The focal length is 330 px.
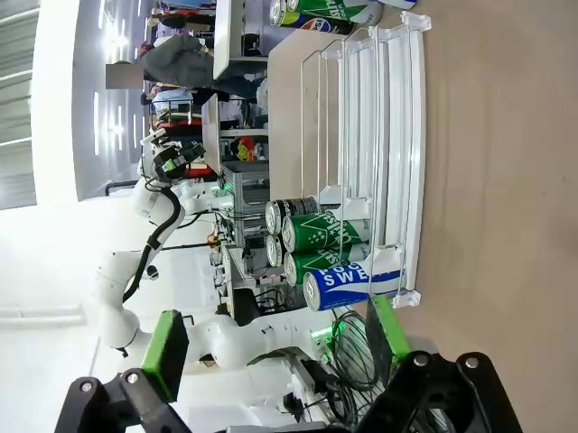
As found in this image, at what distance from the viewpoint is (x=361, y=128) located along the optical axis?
49.7 centimetres

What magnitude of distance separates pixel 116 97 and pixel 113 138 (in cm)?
77.2

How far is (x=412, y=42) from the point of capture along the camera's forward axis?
0.35 m

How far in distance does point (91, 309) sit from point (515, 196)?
4.80m

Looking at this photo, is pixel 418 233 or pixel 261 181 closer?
pixel 418 233

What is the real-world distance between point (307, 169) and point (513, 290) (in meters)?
0.54

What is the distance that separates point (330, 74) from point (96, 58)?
4935 mm

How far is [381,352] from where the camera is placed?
125 millimetres

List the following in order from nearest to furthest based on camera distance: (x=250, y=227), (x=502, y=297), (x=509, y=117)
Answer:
(x=509, y=117), (x=502, y=297), (x=250, y=227)

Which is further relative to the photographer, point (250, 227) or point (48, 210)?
point (48, 210)

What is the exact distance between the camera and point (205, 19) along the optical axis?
4013 millimetres

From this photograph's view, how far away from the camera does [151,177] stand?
2.750 ft

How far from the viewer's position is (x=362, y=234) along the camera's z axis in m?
0.49

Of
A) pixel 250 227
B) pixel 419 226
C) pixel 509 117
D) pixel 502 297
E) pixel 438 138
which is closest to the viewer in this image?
pixel 509 117

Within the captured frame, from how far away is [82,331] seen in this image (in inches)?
148.28

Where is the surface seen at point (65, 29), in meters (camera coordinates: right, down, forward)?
(-2.758, -2.412, 2.828)

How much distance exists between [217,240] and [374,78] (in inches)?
104.87

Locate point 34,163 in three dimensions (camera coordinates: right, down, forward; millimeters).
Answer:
(-3191, -770, 3187)

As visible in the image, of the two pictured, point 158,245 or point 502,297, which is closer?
point 502,297

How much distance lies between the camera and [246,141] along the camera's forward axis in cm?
448.0

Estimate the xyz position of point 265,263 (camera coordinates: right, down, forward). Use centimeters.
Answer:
(-26.5, 41.7, 352.4)

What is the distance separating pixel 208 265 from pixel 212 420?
1.92 m

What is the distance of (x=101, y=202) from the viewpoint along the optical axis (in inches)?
146.57
